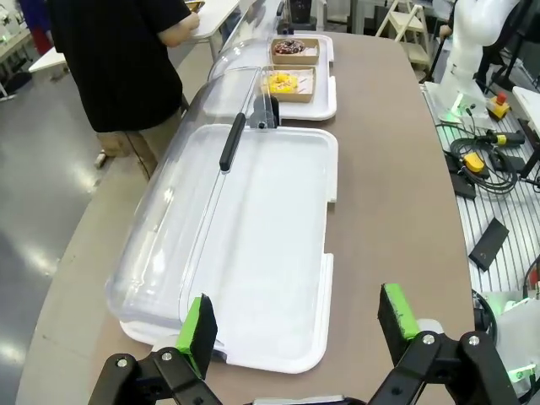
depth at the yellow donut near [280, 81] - 71.9 cm.
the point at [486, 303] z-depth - 49.9 cm.
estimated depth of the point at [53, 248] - 157.8 cm.
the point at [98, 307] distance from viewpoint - 134.0 cm.
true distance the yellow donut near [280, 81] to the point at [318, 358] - 62.3 cm.
